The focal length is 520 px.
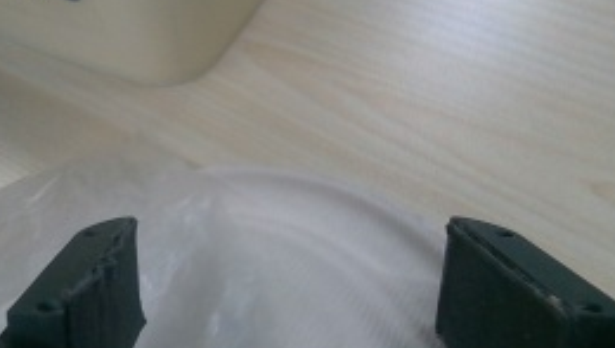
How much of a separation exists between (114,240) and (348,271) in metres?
0.092

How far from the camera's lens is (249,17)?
0.768ft

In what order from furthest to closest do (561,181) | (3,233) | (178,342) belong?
(561,181)
(3,233)
(178,342)

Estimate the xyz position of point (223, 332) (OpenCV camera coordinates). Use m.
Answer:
(-0.025, 0.048, 0.151)

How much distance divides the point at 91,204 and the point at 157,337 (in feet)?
0.194

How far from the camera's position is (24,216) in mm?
174

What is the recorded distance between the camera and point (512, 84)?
0.224 m

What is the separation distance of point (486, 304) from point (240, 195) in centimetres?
10.8

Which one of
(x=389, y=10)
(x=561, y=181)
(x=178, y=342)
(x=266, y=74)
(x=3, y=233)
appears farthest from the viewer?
(x=389, y=10)

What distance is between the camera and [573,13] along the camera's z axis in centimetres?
25.0

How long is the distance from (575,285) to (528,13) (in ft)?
0.654

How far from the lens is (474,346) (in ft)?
0.311

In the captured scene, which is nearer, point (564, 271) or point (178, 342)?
point (564, 271)

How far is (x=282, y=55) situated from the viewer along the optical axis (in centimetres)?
22.6

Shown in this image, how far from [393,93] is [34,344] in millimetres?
178

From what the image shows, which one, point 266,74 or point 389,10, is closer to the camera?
point 266,74

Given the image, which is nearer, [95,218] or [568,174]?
[95,218]

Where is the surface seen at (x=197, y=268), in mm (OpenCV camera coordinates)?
(-36, 31, 164)

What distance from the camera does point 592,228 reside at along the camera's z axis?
0.618 ft

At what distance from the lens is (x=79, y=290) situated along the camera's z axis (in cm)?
7.0

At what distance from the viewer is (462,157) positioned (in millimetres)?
202

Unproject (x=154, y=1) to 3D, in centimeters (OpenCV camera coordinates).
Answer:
(-5.3, -6.0, 17.7)
